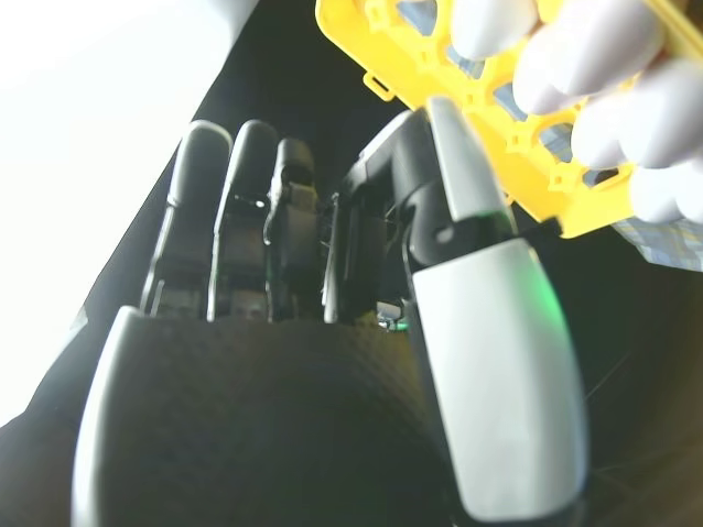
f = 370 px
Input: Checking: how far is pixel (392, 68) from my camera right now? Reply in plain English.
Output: The camera's distance to pixel (392, 68) comes out to 308 mm.
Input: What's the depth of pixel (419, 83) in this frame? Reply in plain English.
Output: The camera's distance to pixel (419, 83) comes out to 308 mm.
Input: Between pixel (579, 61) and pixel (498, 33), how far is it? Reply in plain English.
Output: The segment joining pixel (498, 33) and pixel (579, 61) has a length of 55 mm.
